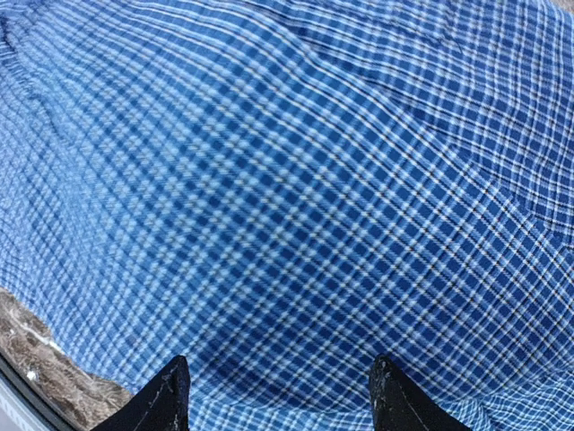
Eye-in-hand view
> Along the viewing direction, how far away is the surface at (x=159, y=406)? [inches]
2.6in
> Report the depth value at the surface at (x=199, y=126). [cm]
9.1cm
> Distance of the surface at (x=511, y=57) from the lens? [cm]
7.7cm
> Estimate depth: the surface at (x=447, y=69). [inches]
3.3in
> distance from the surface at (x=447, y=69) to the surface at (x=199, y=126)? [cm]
8.4cm
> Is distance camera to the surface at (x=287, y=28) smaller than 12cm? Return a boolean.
true
